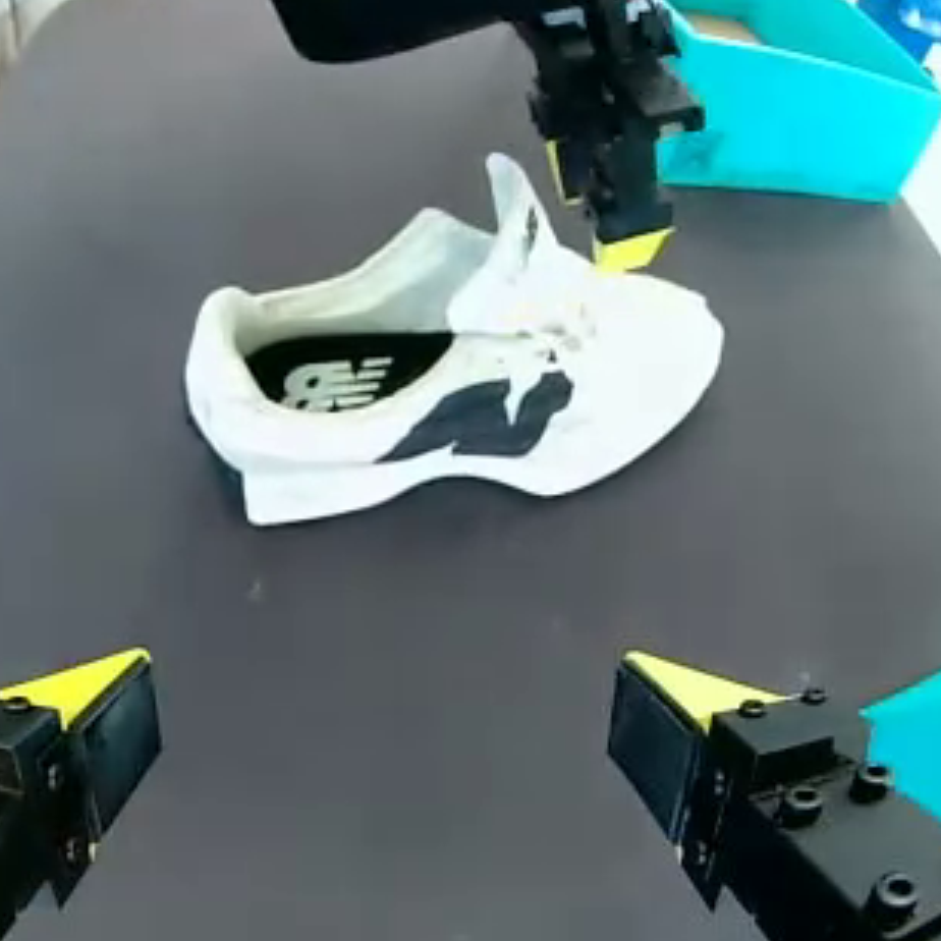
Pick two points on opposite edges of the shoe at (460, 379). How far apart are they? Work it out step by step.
True size ~ 14.2 cm
Edge pixels: (391, 238), (515, 490)
Apparent size = sqrt((515 - 391)**2 + (490 - 238)**2) = 281 px
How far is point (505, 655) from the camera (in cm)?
29.9
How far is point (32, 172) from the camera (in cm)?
49.4
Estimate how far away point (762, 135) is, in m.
0.407
